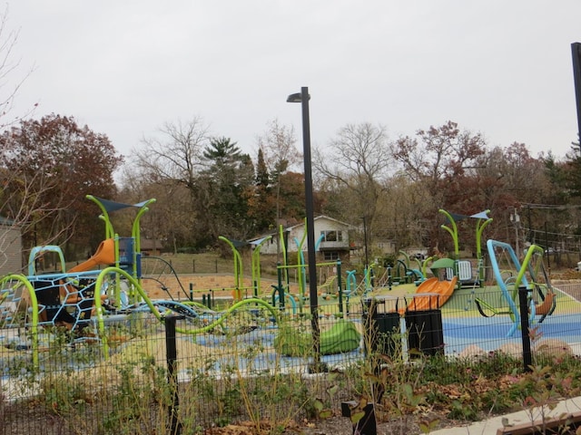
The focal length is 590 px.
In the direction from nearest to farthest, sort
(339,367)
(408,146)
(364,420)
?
(364,420) → (339,367) → (408,146)

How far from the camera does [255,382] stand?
5516 mm

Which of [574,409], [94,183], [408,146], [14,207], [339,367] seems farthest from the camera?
[408,146]

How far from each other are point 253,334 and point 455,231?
15990mm

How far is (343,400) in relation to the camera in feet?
18.8

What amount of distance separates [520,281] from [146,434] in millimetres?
9805

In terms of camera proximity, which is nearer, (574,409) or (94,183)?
(574,409)

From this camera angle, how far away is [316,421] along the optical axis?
526 cm

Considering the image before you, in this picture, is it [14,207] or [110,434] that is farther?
[14,207]

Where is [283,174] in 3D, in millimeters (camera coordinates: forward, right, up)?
(47312, -547, 3467)

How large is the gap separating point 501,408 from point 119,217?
4334cm

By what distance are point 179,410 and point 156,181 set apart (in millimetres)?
44858

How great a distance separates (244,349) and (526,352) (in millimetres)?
3327

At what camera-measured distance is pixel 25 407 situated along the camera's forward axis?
577 centimetres

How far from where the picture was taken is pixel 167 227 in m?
49.7

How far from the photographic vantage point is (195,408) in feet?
17.2

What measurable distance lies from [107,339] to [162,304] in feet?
20.0

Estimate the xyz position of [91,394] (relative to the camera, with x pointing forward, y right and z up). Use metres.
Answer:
(5.59, -1.89, -1.69)

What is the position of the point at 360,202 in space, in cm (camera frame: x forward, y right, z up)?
(4256, 509, 108)

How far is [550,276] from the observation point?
30594 mm

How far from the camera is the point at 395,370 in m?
5.42

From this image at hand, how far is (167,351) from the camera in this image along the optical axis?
4.80m

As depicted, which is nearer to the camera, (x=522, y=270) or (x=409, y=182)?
(x=522, y=270)
